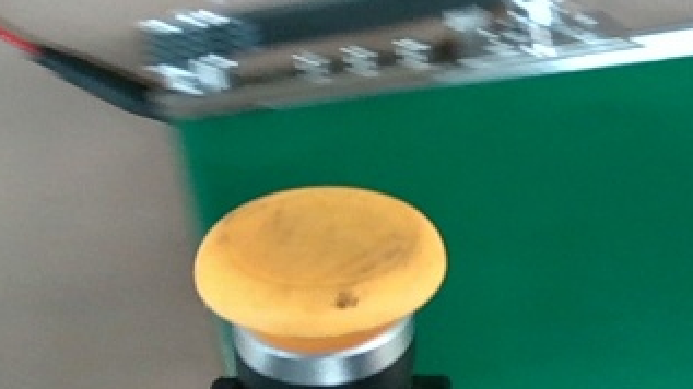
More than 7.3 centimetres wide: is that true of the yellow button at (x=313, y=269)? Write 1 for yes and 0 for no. 0
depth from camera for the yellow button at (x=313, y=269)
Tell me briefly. From the viewpoint of this photo, the yellow button at (x=313, y=269) is 12.9 centimetres away.
